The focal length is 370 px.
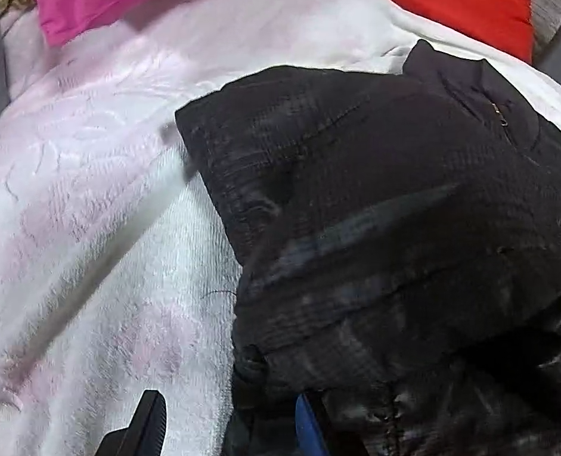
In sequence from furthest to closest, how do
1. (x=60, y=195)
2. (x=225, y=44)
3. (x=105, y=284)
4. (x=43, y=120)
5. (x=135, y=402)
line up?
(x=225, y=44) → (x=43, y=120) → (x=60, y=195) → (x=105, y=284) → (x=135, y=402)

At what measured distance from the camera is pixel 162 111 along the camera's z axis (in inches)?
10.28

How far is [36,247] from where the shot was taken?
0.595ft

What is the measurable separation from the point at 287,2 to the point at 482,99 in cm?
21.4

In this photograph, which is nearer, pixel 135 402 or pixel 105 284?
pixel 135 402

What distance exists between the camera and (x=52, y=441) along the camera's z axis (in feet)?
0.404

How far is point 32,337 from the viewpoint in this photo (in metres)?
0.149

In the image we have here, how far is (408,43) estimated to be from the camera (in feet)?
1.311

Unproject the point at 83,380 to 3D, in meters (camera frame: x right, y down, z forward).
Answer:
(-0.092, 0.069, 0.142)

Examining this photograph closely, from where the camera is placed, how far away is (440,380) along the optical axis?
0.528ft

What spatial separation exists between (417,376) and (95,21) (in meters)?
0.301

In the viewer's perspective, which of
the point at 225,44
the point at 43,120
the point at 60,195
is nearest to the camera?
the point at 60,195

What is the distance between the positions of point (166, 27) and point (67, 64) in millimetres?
107

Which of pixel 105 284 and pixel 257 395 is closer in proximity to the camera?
pixel 257 395

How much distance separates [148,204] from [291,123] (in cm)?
9.3

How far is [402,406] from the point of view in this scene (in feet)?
0.491

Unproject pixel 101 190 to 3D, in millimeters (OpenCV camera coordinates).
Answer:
(-108, -27, 206)

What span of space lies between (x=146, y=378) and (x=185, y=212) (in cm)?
9.6

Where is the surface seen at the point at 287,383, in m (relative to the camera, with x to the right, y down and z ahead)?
(0.004, 0.062, 0.137)

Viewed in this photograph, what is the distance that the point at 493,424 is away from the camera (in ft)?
0.499

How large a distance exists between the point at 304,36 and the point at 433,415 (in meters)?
0.345

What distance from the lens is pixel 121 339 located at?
15.7 centimetres

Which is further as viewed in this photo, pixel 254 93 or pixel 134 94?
pixel 134 94
